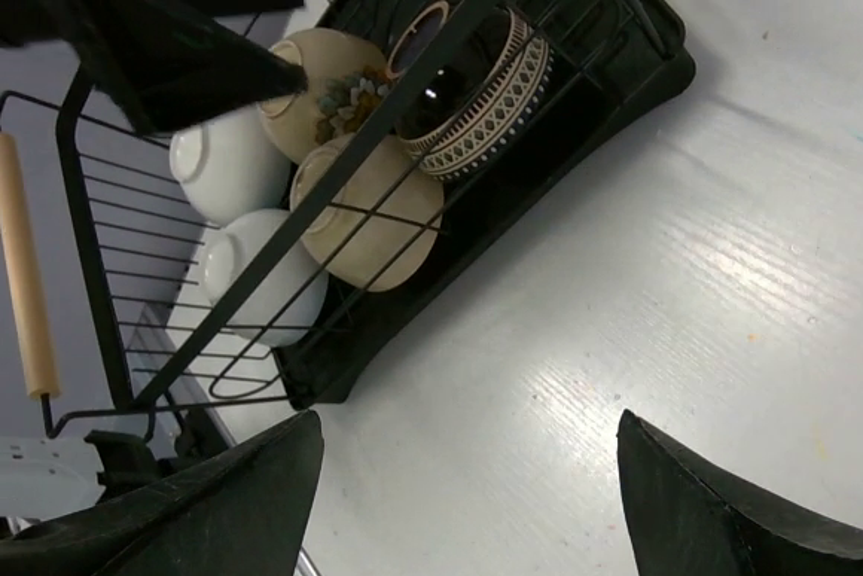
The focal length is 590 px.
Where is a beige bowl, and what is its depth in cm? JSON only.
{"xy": [345, 67], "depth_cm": 42.9}
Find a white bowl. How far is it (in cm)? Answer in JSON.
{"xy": [229, 249], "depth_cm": 45.4}
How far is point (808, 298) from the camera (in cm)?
32.8
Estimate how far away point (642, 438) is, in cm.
12.2
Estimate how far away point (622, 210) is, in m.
0.397
